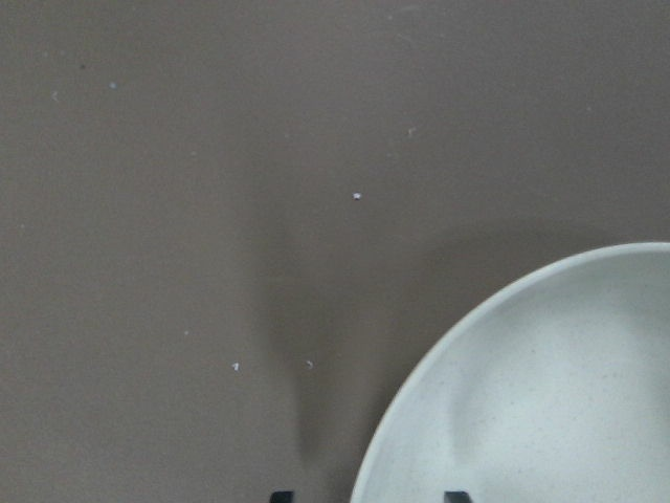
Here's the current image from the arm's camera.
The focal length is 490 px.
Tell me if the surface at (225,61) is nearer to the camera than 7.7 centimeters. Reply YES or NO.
NO
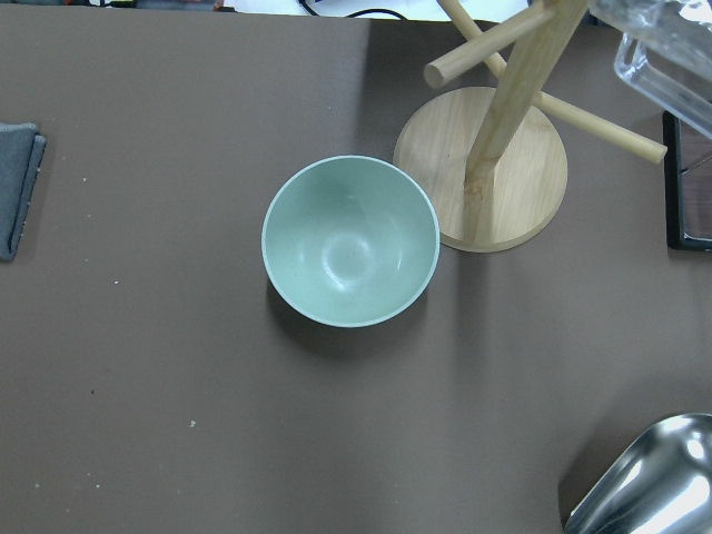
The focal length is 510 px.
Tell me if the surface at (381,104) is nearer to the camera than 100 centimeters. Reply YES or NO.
YES
